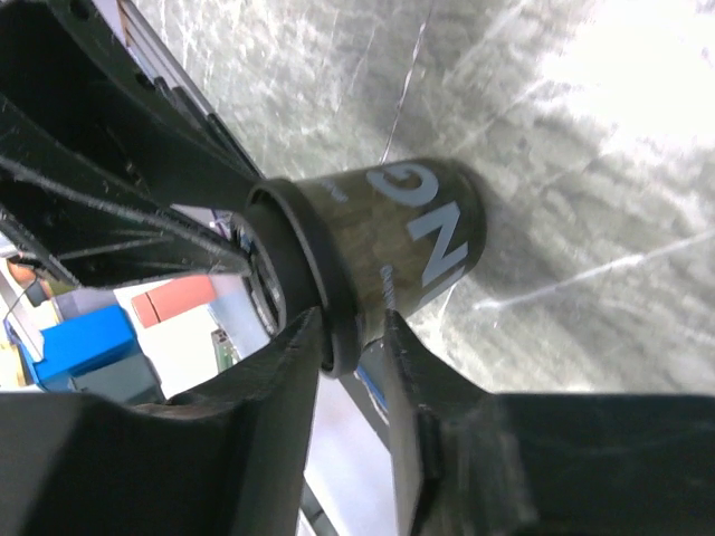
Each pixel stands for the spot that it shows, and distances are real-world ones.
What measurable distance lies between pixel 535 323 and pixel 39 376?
8.555ft

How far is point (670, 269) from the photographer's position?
0.154m

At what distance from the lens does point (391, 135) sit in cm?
24.9

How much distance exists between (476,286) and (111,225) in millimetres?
179

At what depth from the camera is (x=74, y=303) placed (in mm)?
2596

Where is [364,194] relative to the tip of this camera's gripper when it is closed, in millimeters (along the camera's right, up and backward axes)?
(5, 46, -24)

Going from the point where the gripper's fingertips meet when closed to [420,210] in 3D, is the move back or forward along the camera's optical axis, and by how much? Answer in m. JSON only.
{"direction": "forward", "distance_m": 0.034}

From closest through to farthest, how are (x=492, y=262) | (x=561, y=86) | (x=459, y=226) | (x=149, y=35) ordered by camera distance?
(x=561, y=86), (x=459, y=226), (x=492, y=262), (x=149, y=35)

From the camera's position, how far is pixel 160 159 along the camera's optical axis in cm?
20.8

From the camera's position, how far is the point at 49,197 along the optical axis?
0.176 metres

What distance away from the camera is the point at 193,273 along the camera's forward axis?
0.652 feet

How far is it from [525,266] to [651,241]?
0.059m

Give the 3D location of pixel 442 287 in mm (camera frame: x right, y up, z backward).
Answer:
(36, -10, -204)

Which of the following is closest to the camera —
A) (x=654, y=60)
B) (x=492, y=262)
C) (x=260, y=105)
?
(x=654, y=60)

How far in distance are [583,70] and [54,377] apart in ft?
8.754

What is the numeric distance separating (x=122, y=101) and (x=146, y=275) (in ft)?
0.251

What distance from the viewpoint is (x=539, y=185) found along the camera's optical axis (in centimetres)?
18.5

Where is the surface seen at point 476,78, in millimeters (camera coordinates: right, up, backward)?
(48, 81, -189)

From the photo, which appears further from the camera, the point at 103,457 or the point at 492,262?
the point at 492,262

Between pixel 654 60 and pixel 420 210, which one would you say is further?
pixel 420 210

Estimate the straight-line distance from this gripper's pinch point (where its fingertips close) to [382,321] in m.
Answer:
0.025

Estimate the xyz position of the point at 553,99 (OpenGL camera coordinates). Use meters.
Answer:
(0.071, 0.063, -0.166)

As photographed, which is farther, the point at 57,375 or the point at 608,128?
the point at 57,375

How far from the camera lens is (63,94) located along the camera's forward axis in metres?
0.182

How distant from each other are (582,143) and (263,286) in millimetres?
139

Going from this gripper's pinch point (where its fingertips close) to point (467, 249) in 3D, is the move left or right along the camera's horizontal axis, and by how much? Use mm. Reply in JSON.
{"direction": "right", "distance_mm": 53}

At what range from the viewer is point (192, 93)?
500 millimetres
